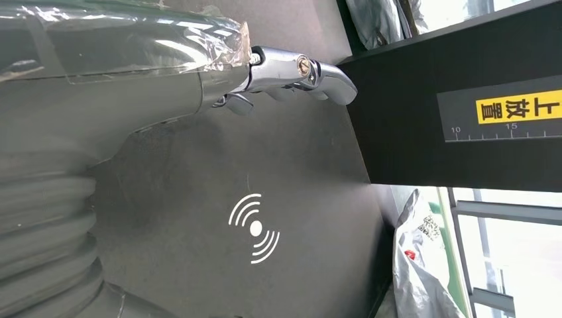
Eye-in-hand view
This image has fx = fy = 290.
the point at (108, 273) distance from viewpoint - 123 millimetres
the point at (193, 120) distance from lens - 156 millimetres
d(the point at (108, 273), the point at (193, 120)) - 82 millimetres
